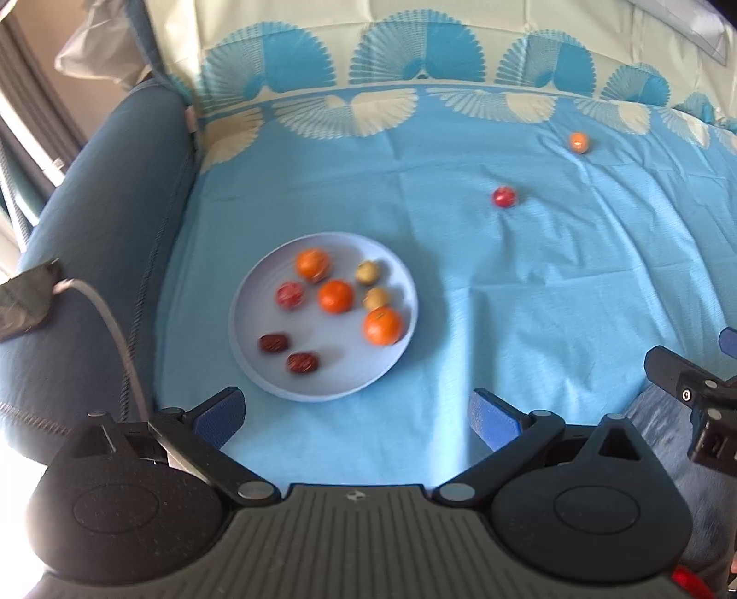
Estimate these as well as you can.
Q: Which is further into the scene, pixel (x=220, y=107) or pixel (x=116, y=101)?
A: Pixel (x=116, y=101).
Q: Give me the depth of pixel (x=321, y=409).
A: Approximately 0.330 m.
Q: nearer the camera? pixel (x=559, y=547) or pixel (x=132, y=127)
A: Pixel (x=559, y=547).
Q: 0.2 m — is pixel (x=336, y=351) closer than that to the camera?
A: No.
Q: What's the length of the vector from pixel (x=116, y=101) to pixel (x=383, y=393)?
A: Approximately 1.021 m.
